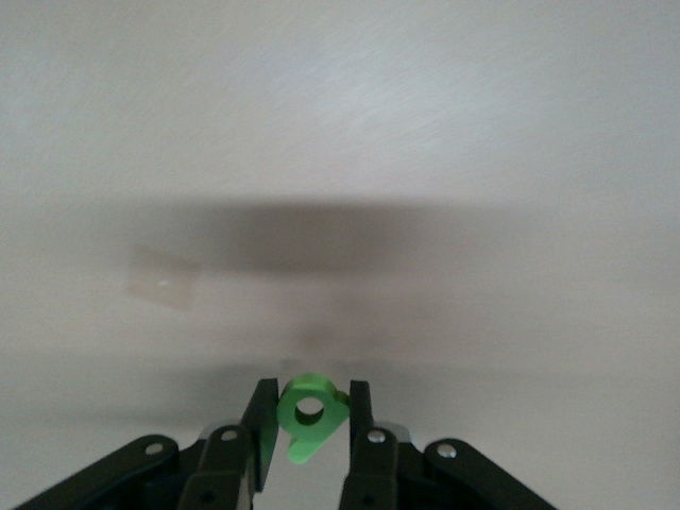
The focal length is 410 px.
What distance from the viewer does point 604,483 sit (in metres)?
0.192

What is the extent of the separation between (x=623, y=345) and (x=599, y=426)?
0.040 m

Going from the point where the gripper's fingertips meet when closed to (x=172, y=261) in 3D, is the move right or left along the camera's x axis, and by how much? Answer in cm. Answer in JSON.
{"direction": "left", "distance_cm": 6.2}

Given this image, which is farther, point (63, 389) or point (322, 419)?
point (63, 389)

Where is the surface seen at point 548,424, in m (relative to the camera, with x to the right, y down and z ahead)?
(0.094, 0.077, 0.187)

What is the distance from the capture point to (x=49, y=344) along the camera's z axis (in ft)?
0.613

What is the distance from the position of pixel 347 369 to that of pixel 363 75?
123 millimetres

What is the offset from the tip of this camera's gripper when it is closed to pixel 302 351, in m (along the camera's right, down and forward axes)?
(-0.007, -0.018, 0.019)

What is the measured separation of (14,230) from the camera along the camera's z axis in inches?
6.93

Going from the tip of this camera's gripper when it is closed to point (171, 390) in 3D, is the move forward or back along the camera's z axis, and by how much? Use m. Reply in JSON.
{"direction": "forward", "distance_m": 0.026}

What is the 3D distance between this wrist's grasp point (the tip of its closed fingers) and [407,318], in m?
0.053

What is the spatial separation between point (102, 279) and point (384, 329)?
0.126m

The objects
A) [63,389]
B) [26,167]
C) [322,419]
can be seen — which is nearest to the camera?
[322,419]

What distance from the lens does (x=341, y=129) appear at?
0.163 meters

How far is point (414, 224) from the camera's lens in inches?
6.68

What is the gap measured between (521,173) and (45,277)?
0.208 meters

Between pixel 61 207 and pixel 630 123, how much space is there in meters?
0.235

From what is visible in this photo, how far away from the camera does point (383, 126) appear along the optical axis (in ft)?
0.532

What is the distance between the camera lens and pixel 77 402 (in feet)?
0.632

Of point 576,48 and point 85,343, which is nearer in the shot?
point 576,48

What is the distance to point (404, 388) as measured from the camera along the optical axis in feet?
0.607

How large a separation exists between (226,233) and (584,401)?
17.5 cm

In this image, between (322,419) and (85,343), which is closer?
(322,419)

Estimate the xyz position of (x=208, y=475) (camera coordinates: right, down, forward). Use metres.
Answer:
(-0.030, 0.049, 0.092)

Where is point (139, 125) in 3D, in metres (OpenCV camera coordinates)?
(-0.082, -0.053, 0.165)

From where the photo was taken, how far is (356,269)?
0.174 metres

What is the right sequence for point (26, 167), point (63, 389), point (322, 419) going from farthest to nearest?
point (63, 389) → point (26, 167) → point (322, 419)
